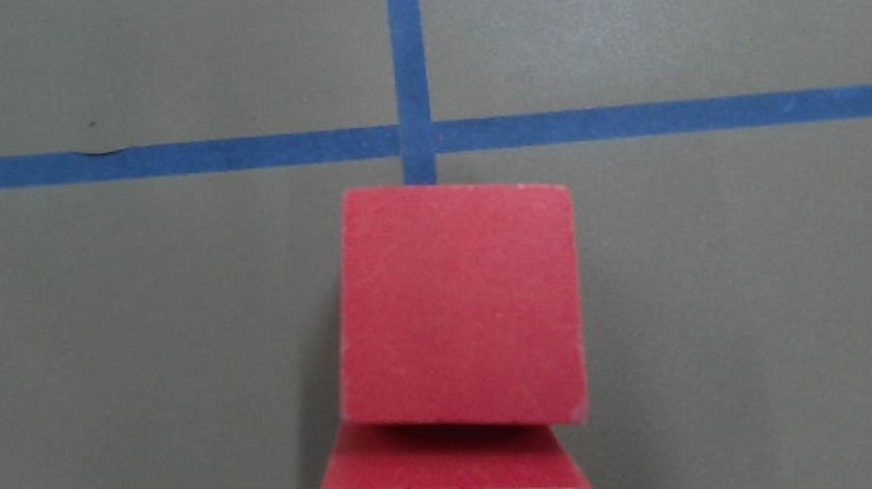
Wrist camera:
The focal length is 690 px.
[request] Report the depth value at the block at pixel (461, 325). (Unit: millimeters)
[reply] 144
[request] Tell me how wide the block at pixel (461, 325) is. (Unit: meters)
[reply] 0.049
